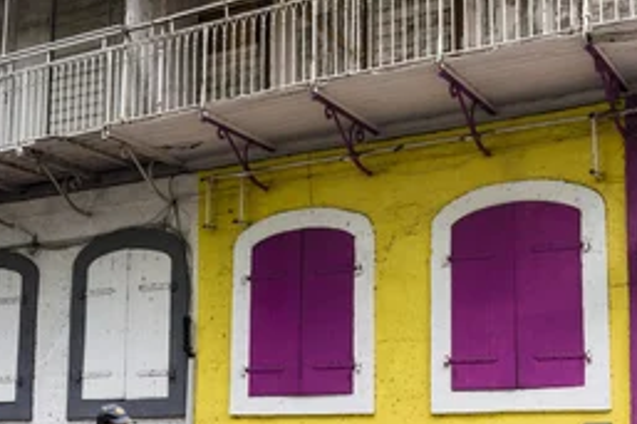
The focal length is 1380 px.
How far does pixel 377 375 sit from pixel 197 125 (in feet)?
9.40

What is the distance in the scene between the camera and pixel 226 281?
13637 mm

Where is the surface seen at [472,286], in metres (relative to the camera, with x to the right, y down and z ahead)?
(1.31, 0.63, 11.93)

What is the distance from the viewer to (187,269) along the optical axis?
1395cm

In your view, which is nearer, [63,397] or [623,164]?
[623,164]

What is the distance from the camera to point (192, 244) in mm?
13971

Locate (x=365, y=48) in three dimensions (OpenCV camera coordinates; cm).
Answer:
(45, -157, 1315)

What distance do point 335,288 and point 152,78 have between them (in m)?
2.89

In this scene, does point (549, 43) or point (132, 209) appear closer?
point (549, 43)

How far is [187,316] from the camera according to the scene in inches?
545

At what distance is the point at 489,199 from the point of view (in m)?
12.0

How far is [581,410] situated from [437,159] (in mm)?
2557

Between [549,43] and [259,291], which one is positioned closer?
[549,43]

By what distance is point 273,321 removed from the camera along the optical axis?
13151mm

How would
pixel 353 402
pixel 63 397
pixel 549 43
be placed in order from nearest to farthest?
pixel 549 43
pixel 353 402
pixel 63 397

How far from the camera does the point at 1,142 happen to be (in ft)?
49.0

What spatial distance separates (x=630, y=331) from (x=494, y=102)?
2.26 metres

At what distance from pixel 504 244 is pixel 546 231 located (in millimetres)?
401

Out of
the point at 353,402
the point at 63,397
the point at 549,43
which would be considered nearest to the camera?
the point at 549,43

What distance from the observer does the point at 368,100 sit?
12.0 meters

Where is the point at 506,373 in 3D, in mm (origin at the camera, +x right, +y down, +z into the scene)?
(1554, 1325, 11605)

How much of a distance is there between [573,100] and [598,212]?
3.19 feet

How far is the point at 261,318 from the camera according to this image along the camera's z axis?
43.5 feet
